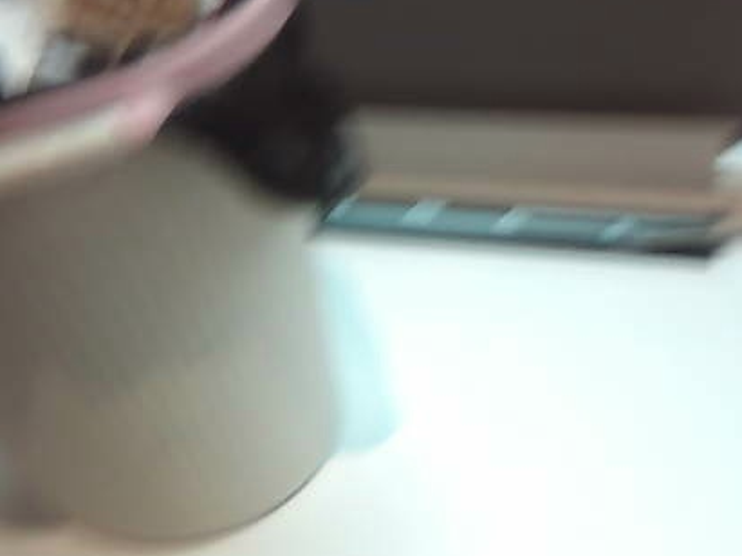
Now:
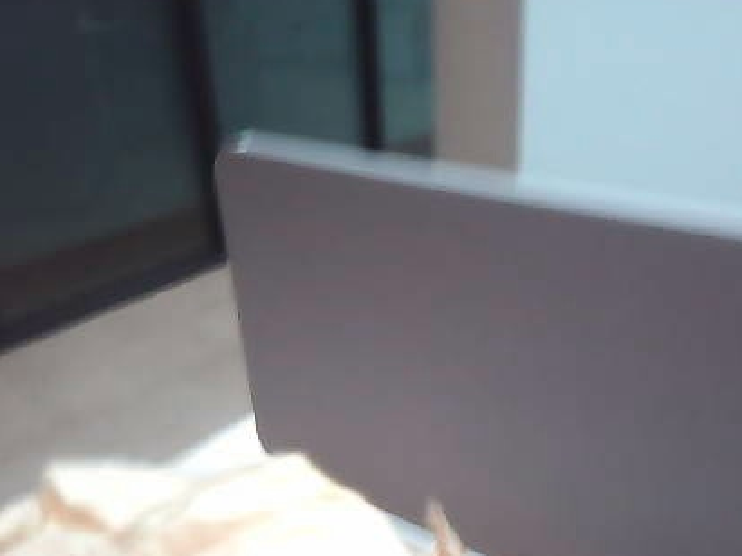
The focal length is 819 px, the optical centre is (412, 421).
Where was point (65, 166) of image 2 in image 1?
out of view
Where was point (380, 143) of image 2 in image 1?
out of view
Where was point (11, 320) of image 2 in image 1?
out of view
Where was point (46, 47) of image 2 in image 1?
out of view
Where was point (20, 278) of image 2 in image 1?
out of view
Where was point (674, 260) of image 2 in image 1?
out of view
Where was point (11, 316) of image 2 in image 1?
out of view
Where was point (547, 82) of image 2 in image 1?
out of view
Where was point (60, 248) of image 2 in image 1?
out of view
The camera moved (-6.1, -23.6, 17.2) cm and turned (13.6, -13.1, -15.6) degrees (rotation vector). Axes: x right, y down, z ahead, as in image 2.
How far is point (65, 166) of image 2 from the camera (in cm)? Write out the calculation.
Match in image 1: out of view, so can't triangulate
Depth by eye: about 293.2 cm
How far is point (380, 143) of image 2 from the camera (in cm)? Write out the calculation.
Match in image 1: out of view, so can't triangulate
Depth by eye: about 396.3 cm
